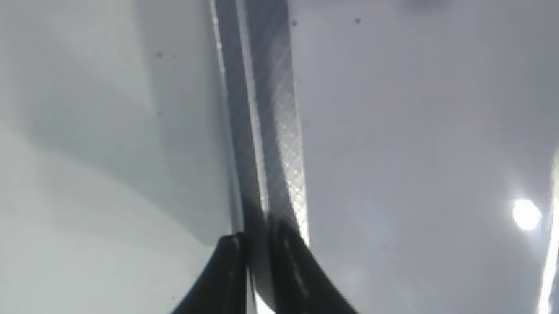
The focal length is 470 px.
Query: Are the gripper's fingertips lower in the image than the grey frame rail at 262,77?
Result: yep
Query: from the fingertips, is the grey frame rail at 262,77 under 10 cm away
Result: yep
